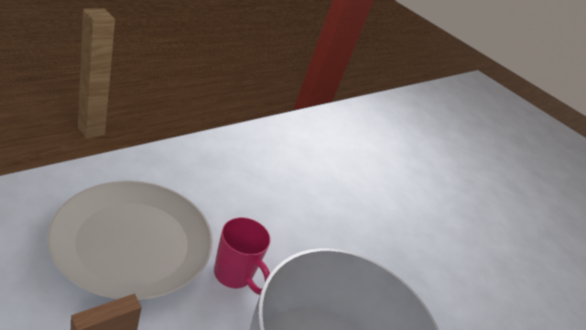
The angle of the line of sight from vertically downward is 55°.
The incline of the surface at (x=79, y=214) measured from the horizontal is 25°.
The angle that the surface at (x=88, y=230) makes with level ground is 0°.
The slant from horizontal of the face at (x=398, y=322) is 85°.
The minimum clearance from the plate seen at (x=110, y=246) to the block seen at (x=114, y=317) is 1 cm.
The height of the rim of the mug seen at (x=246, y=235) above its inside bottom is 8 cm.
